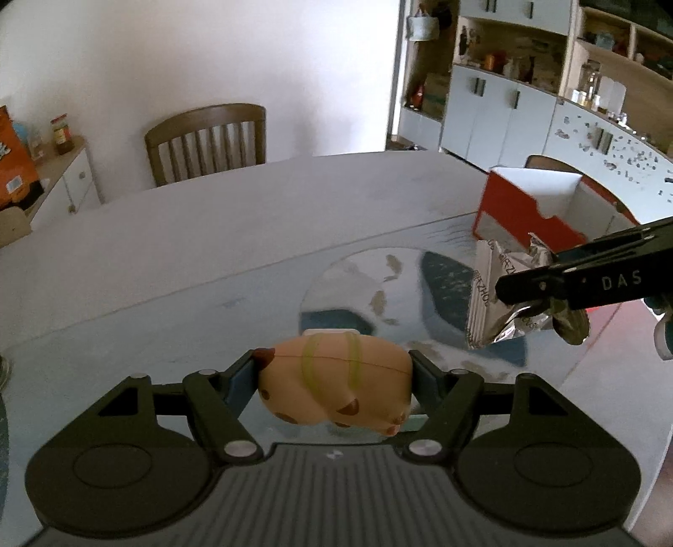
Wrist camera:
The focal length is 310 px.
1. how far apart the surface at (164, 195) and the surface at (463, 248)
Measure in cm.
Roughly 50.2 cm
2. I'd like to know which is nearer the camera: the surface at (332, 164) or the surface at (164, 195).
The surface at (164, 195)
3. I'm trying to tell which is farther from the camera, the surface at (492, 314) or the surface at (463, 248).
The surface at (463, 248)
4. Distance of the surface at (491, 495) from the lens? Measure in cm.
Roughly 3.9 cm
